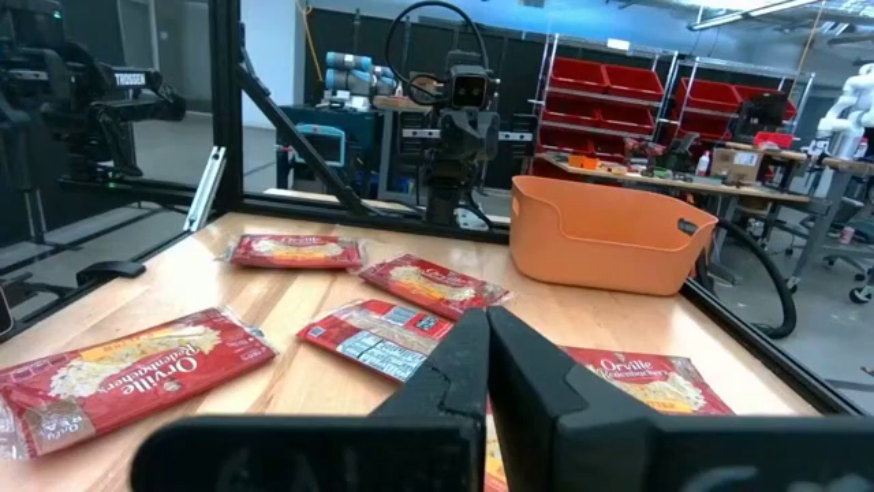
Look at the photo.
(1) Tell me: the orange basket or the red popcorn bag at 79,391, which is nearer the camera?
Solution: red popcorn bag
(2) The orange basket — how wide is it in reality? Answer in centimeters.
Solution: 25.3
